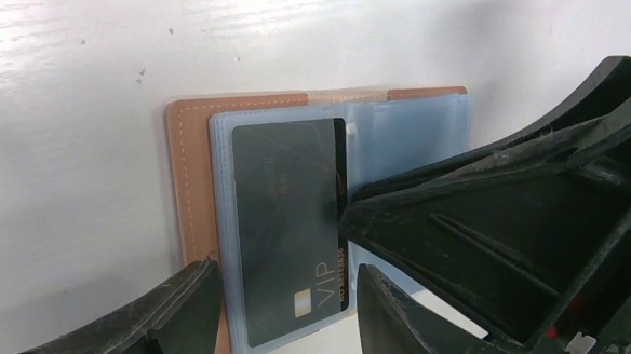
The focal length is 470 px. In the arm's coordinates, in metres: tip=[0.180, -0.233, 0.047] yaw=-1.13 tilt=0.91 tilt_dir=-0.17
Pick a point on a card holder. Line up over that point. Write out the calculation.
Card holder: at (187, 171)
Going straight down, the gripper lands at: (239, 250)
Gap right in the picture ≈ -0.017 m
Gap up in the picture ≈ 0.030 m
Picture right, in the arm's axes = (cos(yaw), sin(yaw)) = (cos(-1.13), sin(-1.13)) = (0.427, -0.904)
Picture up, in the arm's axes = (-sin(yaw), cos(yaw)) = (0.904, 0.427)
Move = gap right × picture right + gap up × picture up = -0.017 × (0.427, -0.904) + 0.030 × (0.904, 0.427) = (0.020, 0.028) m
Target = tip + move = (0.180, -0.233) + (0.020, 0.028) = (0.200, -0.205) m
Length of the move = √(0.020² + 0.028²) = 0.034 m
Already lined up (within 0.02 m)? 0.034 ≥ 0.02, so no
